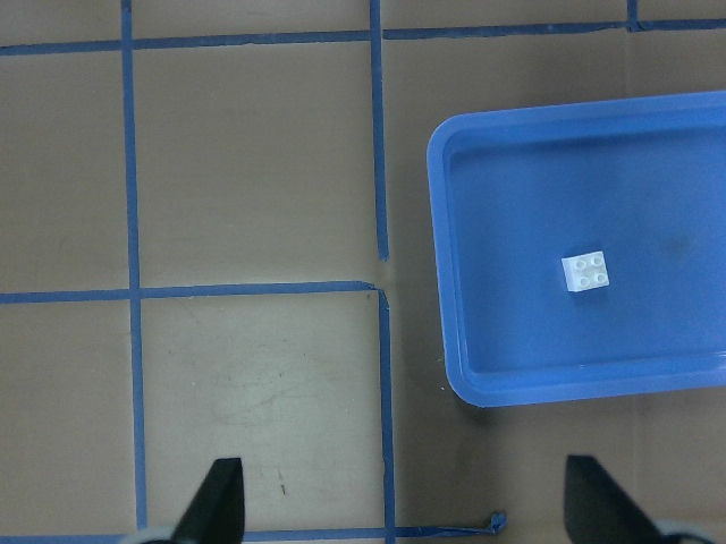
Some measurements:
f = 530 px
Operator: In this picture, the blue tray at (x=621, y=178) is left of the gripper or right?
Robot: Right
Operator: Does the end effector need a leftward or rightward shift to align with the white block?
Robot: Right
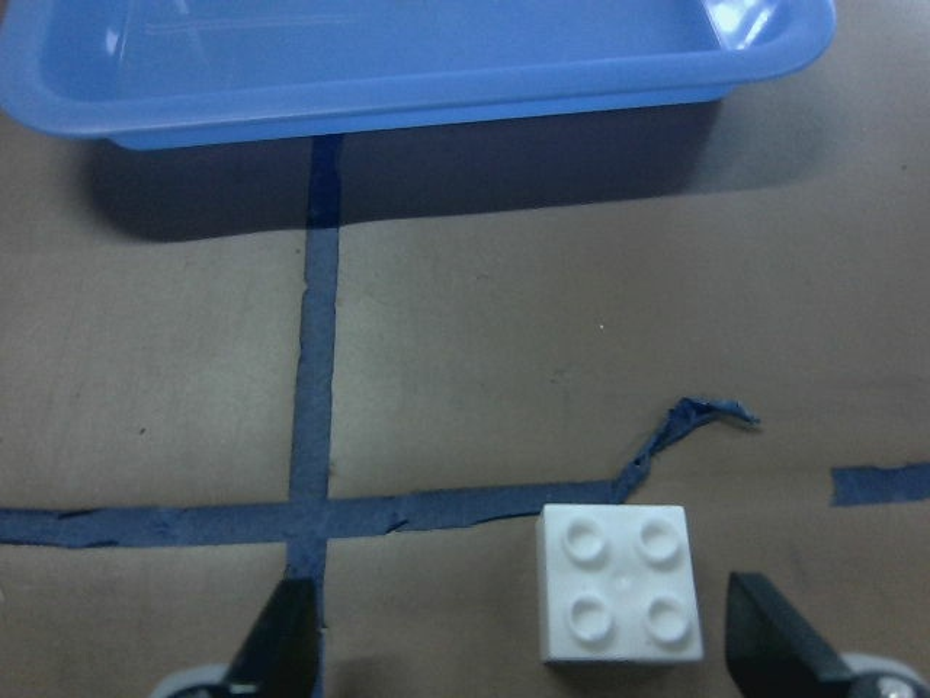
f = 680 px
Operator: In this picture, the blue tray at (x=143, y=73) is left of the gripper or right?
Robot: Left
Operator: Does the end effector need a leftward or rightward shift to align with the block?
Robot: Right
